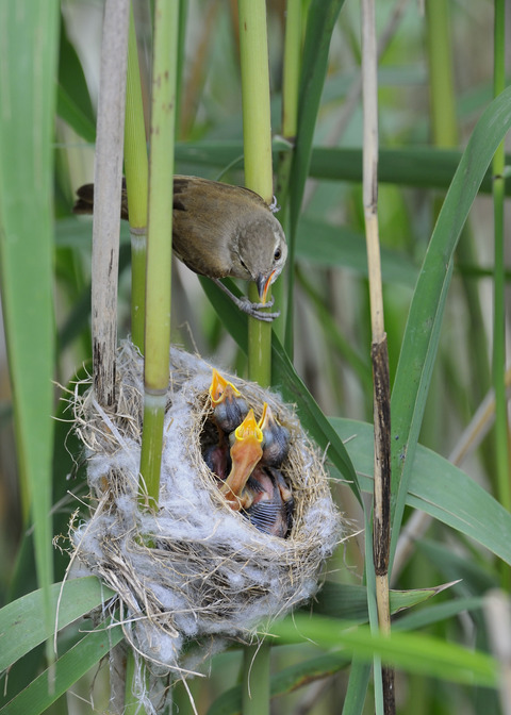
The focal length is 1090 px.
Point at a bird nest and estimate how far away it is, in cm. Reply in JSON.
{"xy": [193, 520], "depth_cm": 47.5}
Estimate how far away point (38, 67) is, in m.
0.318
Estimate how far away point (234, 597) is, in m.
0.465
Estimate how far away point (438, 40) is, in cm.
58.4
